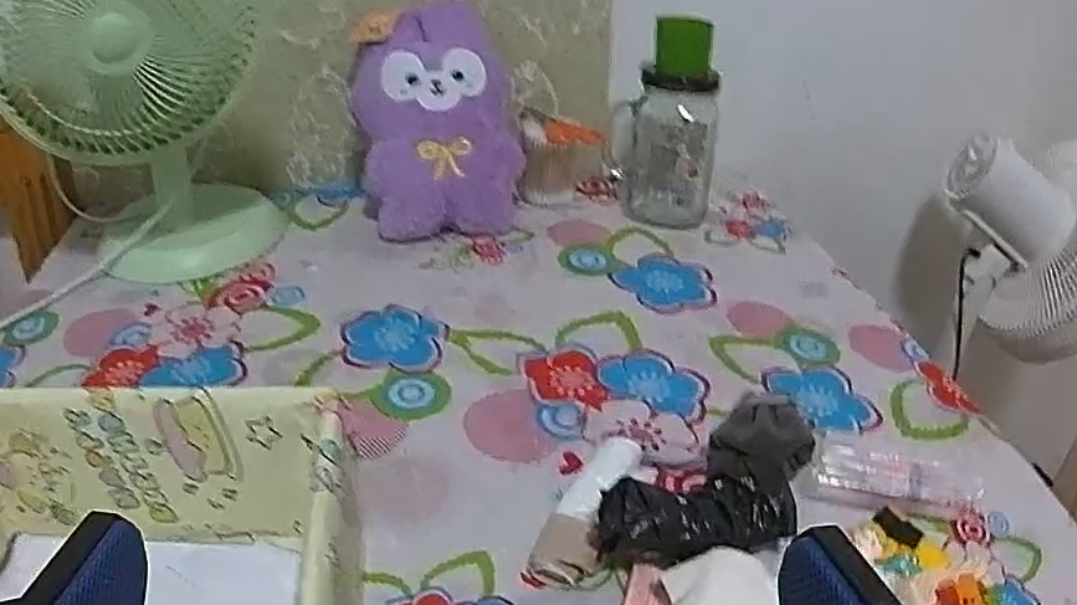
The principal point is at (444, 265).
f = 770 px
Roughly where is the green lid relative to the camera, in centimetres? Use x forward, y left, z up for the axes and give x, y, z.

61.5, -19.6, 21.9

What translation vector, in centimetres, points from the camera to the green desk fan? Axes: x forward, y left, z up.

46.9, 22.9, 16.3

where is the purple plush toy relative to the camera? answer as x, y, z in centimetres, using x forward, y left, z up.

64.0, 1.6, 14.0

